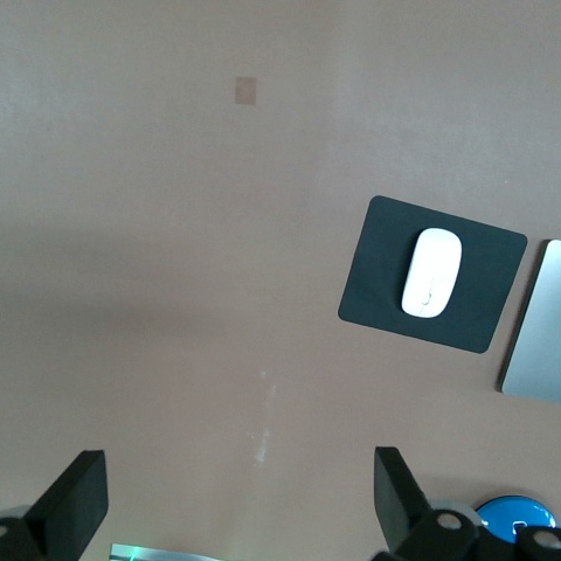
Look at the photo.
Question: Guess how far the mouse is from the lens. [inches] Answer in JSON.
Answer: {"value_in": 21.5}

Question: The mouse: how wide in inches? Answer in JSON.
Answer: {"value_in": 2.4}

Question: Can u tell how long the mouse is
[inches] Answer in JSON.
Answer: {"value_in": 4.4}

